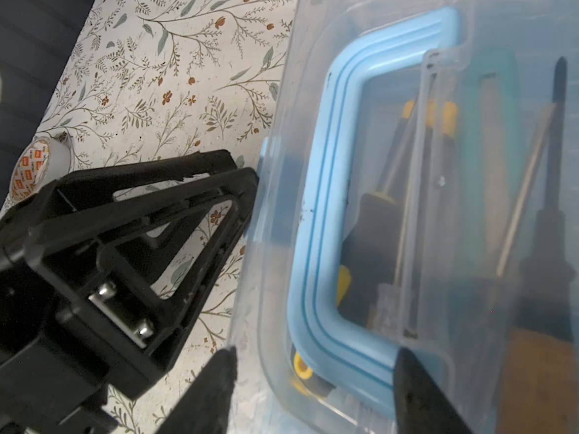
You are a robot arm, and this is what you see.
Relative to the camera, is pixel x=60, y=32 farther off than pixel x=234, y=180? yep
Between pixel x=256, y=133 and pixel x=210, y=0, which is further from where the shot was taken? pixel x=210, y=0
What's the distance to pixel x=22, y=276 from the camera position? approx. 11.8 cm
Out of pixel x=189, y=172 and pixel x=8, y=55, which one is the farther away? pixel x=8, y=55
